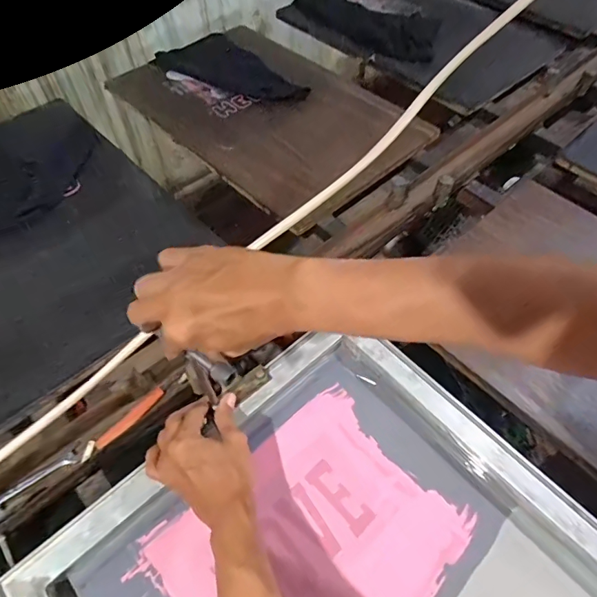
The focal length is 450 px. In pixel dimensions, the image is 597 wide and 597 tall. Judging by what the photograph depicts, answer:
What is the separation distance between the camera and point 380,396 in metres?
0.555

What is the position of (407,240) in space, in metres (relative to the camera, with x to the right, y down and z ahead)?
(0.268, -0.141, 1.096)

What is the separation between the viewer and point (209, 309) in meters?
0.311

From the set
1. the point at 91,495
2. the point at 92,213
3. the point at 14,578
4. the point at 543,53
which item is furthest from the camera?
the point at 543,53

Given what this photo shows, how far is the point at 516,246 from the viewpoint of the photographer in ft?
2.213

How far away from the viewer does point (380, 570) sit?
447mm

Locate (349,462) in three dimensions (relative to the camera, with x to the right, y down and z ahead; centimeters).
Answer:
(5.8, 18.6, 50.4)

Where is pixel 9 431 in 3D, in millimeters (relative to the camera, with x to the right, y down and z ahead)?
(-351, 162, 541)

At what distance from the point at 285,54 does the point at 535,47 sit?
2.261 ft

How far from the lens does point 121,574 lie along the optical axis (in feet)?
1.443

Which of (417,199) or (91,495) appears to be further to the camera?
(417,199)

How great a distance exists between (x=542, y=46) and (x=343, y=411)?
115.5 centimetres

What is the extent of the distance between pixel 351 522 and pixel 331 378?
6.59 inches

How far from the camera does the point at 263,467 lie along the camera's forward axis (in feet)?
1.653

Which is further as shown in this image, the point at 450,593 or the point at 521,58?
the point at 521,58

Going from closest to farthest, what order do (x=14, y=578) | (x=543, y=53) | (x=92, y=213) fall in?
1. (x=14, y=578)
2. (x=92, y=213)
3. (x=543, y=53)

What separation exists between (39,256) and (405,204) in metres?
0.596

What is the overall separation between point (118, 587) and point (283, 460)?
0.199 m

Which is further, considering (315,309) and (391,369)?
(391,369)

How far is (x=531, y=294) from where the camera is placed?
26.4 cm

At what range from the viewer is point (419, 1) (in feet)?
3.541

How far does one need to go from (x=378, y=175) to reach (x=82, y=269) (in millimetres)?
521

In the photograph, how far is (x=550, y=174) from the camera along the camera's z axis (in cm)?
86.6
